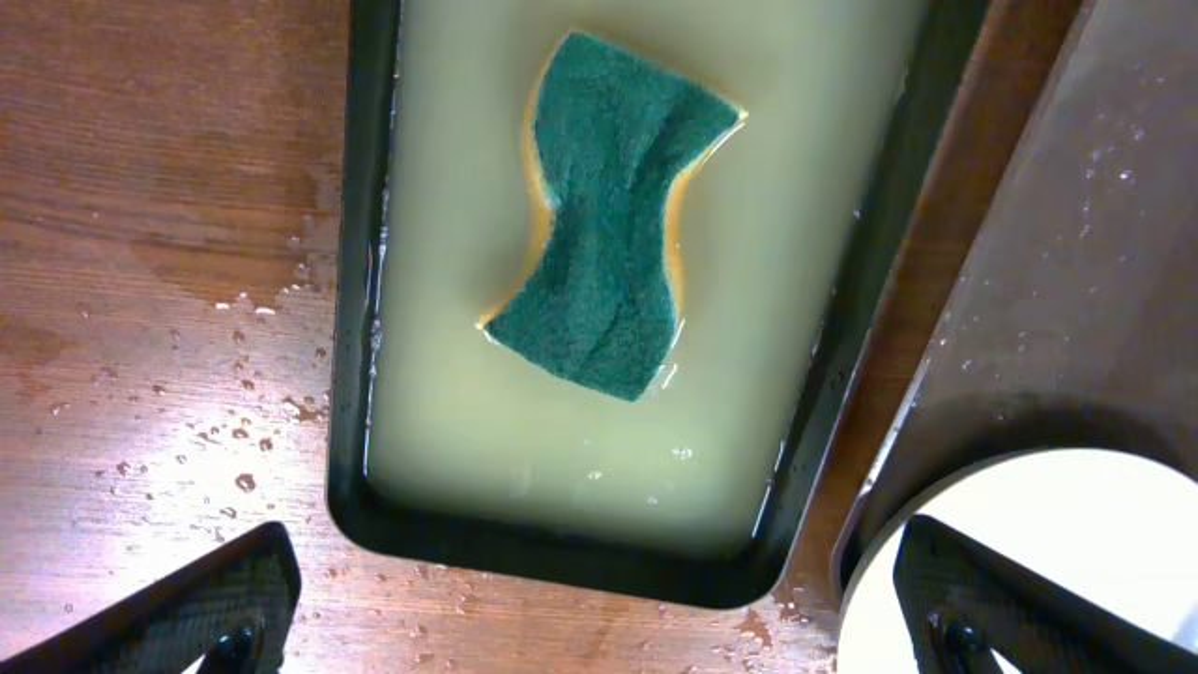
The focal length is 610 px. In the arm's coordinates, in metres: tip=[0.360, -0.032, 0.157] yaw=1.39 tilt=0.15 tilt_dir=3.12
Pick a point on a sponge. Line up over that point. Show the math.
Sponge: pixel (626, 124)
Spot straight below the gripper: (609, 310)
Error right in the image ≈ 0.005 m
Error up in the image ≈ 0.068 m
Image right, in the arm's axes = (cos(yaw), sin(yaw)) = (cos(1.39), sin(1.39)) = (0.180, 0.984)
Image up, in the arm's axes = (-sin(yaw), cos(yaw)) = (-0.984, 0.180)
Move = error right * image right + error up * image up = 0.005 * (0.180, 0.984) + 0.068 * (-0.984, 0.180) = (-0.066, 0.017) m
Target = tip + move = (0.360, -0.032) + (-0.066, 0.017) = (0.294, -0.015) m
Distance to move = sqrt((-0.066)^2 + 0.017^2) = 0.068 m
Lined up to begin with (within 0.02 m)? 0.068 >= 0.02, so no
